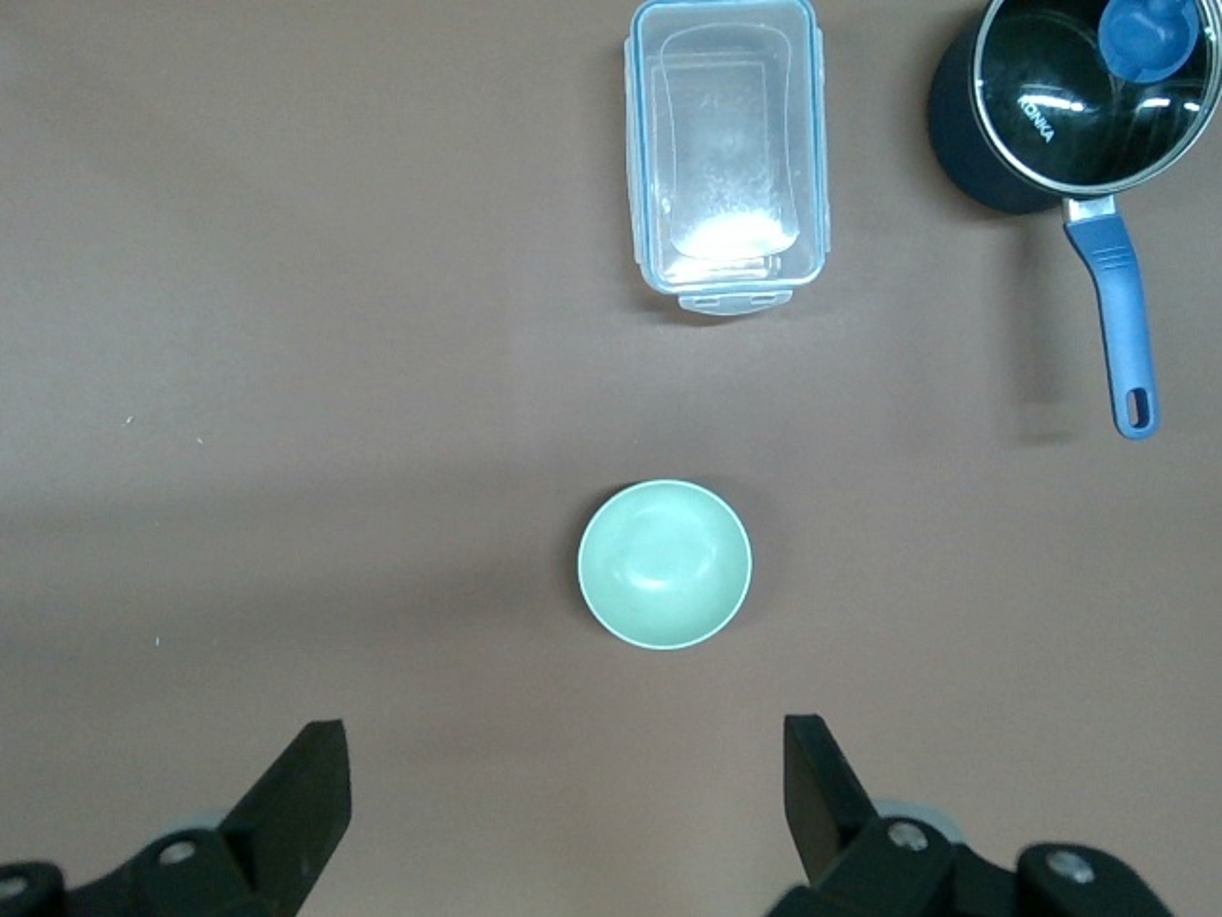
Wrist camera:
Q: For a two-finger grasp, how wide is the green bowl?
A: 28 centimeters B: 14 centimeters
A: B
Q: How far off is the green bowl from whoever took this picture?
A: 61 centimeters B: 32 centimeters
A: A
